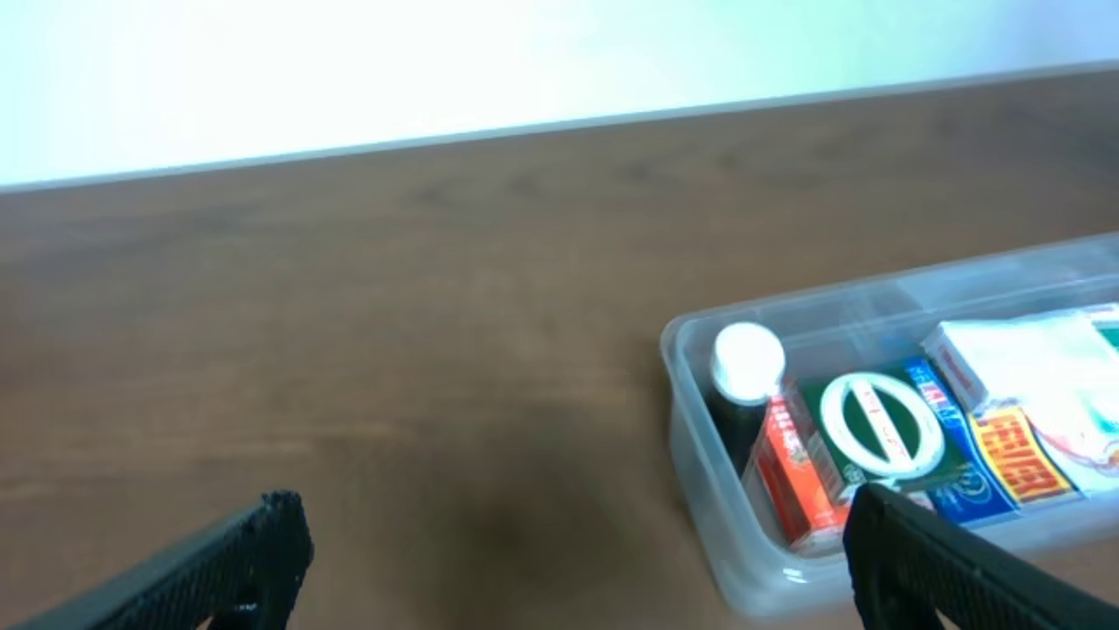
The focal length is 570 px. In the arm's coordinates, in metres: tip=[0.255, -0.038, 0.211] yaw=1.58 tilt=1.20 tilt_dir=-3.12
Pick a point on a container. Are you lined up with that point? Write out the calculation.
Container: at (848, 326)
Where the gripper would land if lowered vertically: below the picture
Offset right in the picture ~ 0.159 m
Offset up in the picture ~ 0.174 m
Picture right, in the arm's axes = (cos(yaw), sin(yaw)) = (cos(1.58), sin(1.58)) = (-0.009, 1.000)
Picture up, in the arm's axes = (-sin(yaw), cos(yaw)) = (-1.000, -0.009)
Move = offset right * picture right + offset up * picture up = 0.159 * (-0.009, 1.000) + 0.174 * (-1.000, -0.009) = (-0.175, 0.157) m
New position = tip + move = (0.255, -0.038) + (-0.175, 0.157) = (0.080, 0.119) m
Length of the move = sqrt((-0.175)**2 + 0.157**2) = 0.235 m
Lined up (within 0.02 m)? 0.235 >= 0.02, so no
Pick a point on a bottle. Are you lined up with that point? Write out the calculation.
Bottle: at (747, 356)
Where the gripper would land if lowered vertically: below the picture
Offset right in the picture ~ 0.080 m
Offset up in the picture ~ 0.117 m
Picture right, in the arm's axes = (cos(yaw), sin(yaw)) = (cos(1.58), sin(1.58)) = (-0.009, 1.000)
Picture up, in the arm's axes = (-sin(yaw), cos(yaw)) = (-1.000, -0.009)
Move = offset right * picture right + offset up * picture up = 0.080 * (-0.009, 1.000) + 0.117 * (-1.000, -0.009) = (-0.118, 0.079) m
New position = tip + move = (0.255, -0.038) + (-0.118, 0.079) = (0.137, 0.041) m
Length of the move = sqrt((-0.118)**2 + 0.079**2) = 0.142 m
Lined up (within 0.02 m)? 0.142 >= 0.02, so no
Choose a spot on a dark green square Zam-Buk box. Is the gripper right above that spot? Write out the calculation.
Dark green square Zam-Buk box: at (876, 438)
Where the gripper would land if lowered vertically: below the picture
Offset right in the picture ~ 0.152 m
Offset up in the picture ~ 0.106 m
Picture right, in the arm's axes = (cos(yaw), sin(yaw)) = (cos(1.58), sin(1.58)) = (-0.009, 1.000)
Picture up, in the arm's axes = (-sin(yaw), cos(yaw)) = (-1.000, -0.009)
Move = offset right * picture right + offset up * picture up = 0.152 * (-0.009, 1.000) + 0.106 * (-1.000, -0.009) = (-0.107, 0.151) m
New position = tip + move = (0.255, -0.038) + (-0.107, 0.151) = (0.148, 0.113) m
Length of the move = sqrt((-0.107)**2 + 0.151**2) = 0.185 m
Lined up (within 0.02 m)? 0.185 >= 0.02, so no
